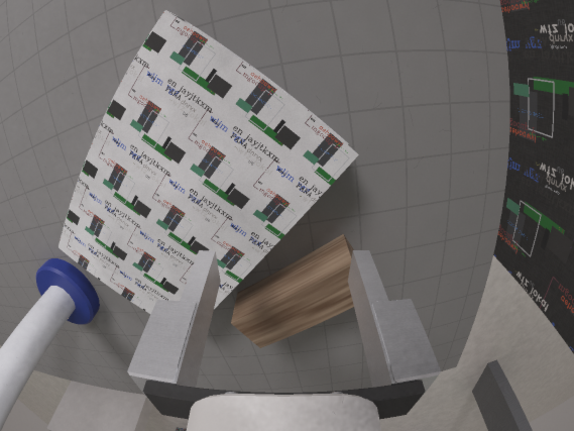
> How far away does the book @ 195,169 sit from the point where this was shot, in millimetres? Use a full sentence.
The book @ 195,169 lies at roughly 179 mm from the camera.
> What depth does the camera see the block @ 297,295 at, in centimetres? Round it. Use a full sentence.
The block @ 297,295 lies at roughly 22 cm from the camera.
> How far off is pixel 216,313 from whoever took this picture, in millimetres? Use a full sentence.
Pixel 216,313 sits 281 mm from the camera.
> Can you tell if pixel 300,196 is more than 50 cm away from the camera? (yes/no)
No.
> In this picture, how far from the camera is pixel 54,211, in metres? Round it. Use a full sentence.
The depth of pixel 54,211 is 0.23 m.
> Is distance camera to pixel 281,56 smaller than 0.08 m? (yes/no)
No.
